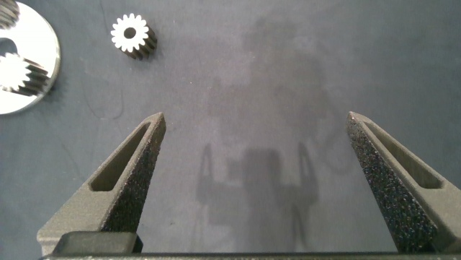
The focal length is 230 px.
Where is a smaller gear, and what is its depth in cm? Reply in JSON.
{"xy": [133, 39], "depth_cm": 25.4}
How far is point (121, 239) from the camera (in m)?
0.06
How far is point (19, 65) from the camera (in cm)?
25.4
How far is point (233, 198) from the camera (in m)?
0.26
